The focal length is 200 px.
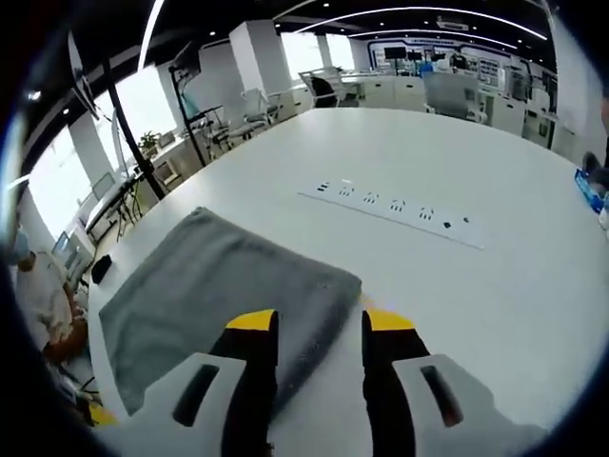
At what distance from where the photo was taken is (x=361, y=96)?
7.308ft

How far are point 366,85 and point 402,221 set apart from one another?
257.5cm

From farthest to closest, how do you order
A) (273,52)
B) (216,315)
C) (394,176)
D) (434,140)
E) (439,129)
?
(273,52), (439,129), (434,140), (394,176), (216,315)

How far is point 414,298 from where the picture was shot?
164mm

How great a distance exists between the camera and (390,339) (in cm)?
7.4

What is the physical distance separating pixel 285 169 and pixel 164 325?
0.363 m

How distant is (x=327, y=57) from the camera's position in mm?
4308

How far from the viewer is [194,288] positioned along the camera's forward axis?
0.223 metres

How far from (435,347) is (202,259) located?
307mm

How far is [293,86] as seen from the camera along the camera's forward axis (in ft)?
12.563

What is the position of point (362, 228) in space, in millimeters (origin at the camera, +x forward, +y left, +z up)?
(247, -59, -7)

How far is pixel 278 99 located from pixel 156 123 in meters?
2.598

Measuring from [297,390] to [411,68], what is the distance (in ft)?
19.583

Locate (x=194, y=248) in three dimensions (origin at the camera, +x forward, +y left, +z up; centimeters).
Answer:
(28.3, 19.5, -4.3)

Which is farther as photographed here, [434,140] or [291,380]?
[434,140]

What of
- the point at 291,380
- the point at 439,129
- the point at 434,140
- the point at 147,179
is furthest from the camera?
the point at 147,179

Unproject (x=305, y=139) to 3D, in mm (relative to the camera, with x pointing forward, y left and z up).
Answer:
(538, 25, 235)

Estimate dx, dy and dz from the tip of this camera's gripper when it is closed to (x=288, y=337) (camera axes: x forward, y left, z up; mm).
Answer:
(33, 35, -50)

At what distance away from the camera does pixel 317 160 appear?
41.6cm

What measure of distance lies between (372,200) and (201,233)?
28.5cm

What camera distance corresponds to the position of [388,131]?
0.476 meters

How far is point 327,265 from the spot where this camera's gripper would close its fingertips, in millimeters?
88

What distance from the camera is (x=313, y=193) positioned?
324mm

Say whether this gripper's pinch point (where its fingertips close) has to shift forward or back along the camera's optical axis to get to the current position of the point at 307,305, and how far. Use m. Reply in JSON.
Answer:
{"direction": "forward", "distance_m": 0.055}

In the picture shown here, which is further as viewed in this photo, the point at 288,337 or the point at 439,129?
the point at 439,129

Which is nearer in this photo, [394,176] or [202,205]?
[394,176]

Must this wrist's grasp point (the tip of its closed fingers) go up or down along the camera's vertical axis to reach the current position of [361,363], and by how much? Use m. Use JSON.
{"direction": "down", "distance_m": 0.061}
